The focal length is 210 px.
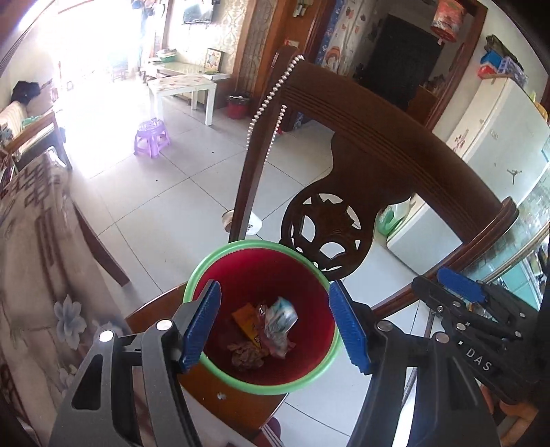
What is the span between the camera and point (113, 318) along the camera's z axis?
0.567 feet

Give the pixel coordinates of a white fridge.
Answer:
(498, 144)

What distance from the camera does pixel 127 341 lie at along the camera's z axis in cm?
6.9

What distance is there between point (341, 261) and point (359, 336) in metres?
0.29

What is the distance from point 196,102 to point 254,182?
2.19 m

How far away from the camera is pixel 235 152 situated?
1607mm

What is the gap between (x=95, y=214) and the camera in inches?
38.32

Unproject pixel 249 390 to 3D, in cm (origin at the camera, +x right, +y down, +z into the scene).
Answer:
(-3.3, 20.2, 21.4)

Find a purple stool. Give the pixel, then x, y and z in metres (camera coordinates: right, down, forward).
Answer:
(151,137), at (-0.936, -0.715, 1.285)

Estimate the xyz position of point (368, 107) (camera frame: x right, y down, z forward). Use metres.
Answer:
(0.125, -0.167, 0.227)

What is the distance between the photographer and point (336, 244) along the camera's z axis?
1.28 m

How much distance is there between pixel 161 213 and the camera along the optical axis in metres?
1.11

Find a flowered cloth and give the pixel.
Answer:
(30,258)

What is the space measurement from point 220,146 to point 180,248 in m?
1.00

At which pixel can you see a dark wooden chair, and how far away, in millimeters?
[371, 113], 228 millimeters

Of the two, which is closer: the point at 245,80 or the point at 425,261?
the point at 425,261

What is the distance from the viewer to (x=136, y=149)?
133.5 cm

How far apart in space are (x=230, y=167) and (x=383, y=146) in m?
1.38

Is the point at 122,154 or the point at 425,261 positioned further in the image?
the point at 122,154

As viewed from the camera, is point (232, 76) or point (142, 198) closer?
point (142, 198)

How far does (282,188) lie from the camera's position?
4.842 feet
